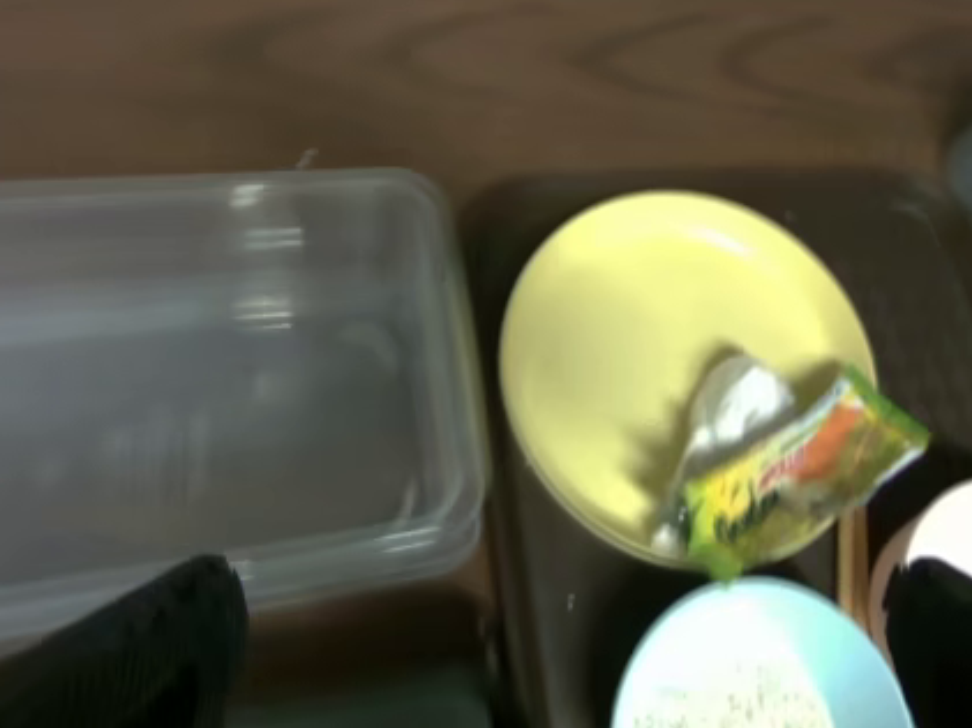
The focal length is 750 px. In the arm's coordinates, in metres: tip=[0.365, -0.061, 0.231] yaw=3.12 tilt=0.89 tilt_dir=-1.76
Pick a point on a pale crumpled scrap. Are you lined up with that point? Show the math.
Pale crumpled scrap: pixel (737, 403)
Spot straight below the gripper: (440, 643)
Offset right in the image ≈ 0.121 m
Offset up in the image ≈ 0.101 m
Image right, in the arm's axes = (cos(yaw), sin(yaw)) = (cos(3.12), sin(3.12)) = (-1.000, 0.022)
Image up, in the arm's axes = (-sin(yaw), cos(yaw)) = (-0.022, -1.000)
Move = offset right * image right + offset up * image up = 0.121 * (-1.000, 0.022) + 0.101 * (-0.022, -1.000) = (-0.123, -0.098) m
Target = tip + move = (0.365, -0.061) + (-0.123, -0.098) = (0.242, -0.159) m
Distance to move = sqrt((-0.123)^2 + (-0.098)^2) = 0.157 m
Lined up (within 0.02 m)? 0.157 >= 0.02, so no
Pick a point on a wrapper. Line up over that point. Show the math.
Wrapper: pixel (802, 465)
Spot straight below the gripper: (440, 643)
Offset right in the image ≈ 0.152 m
Offset up in the image ≈ 0.076 m
Image right, in the arm's axes = (cos(yaw), sin(yaw)) = (cos(3.12), sin(3.12)) = (-1.000, 0.022)
Image up, in the arm's axes = (-sin(yaw), cos(yaw)) = (-0.022, -1.000)
Move = offset right * image right + offset up * image up = 0.152 * (-1.000, 0.022) + 0.076 * (-0.022, -1.000) = (-0.154, -0.073) m
Target = tip + move = (0.365, -0.061) + (-0.154, -0.073) = (0.211, -0.134) m
Distance to move = sqrt((-0.154)^2 + (-0.073)^2) = 0.170 m
Lined up before the move (within 0.02 m)? 0.170 >= 0.02, so no
